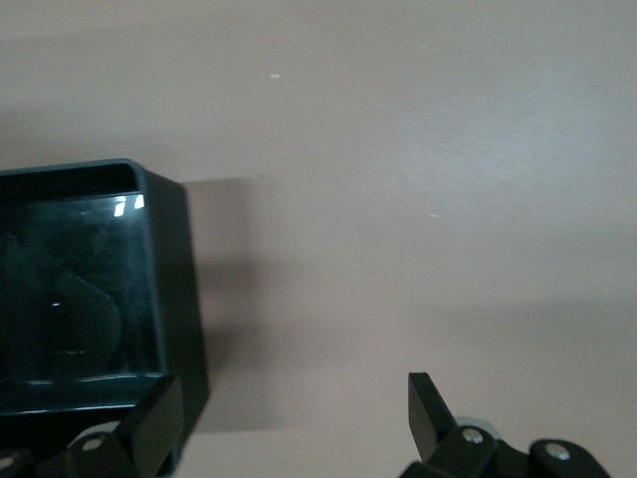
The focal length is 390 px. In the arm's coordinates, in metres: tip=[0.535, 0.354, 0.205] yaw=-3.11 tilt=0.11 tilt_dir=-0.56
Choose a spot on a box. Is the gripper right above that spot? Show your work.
Box: pixel (184, 299)
Going straight down, the gripper lands at: (327, 292)
Error right in the picture ~ -0.119 m
Error up in the picture ~ 0.003 m
Picture right, in the arm's axes = (cos(yaw), sin(yaw)) = (cos(-3.11), sin(-3.11)) = (-1.000, -0.032)
Picture up, in the arm's axes = (-sin(yaw), cos(yaw)) = (0.032, -1.000)
Move = error right * picture right + error up * picture up = -0.119 * (-1.000, -0.032) + 0.003 * (0.032, -1.000) = (0.119, 0.001) m
Goal = tip + move = (0.535, 0.354) + (0.119, 0.001) = (0.654, 0.355) m
Length of the move = sqrt(0.119**2 + 0.001**2) = 0.119 m
Lined up (within 0.02 m)? 0.119 >= 0.02, so no
